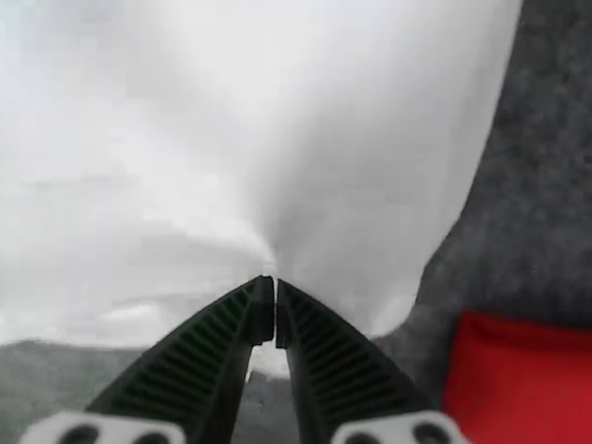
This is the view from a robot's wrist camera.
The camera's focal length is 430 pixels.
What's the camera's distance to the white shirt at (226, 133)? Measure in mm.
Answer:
122 millimeters
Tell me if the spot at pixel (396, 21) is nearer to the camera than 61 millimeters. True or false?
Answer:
false
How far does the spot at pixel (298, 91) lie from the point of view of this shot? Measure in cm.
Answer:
11.3 centimeters
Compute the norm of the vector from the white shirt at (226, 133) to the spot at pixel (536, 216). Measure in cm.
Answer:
9.4 centimeters
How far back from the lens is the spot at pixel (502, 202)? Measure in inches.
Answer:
4.9 inches
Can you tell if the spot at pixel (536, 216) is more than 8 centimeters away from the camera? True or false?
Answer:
true
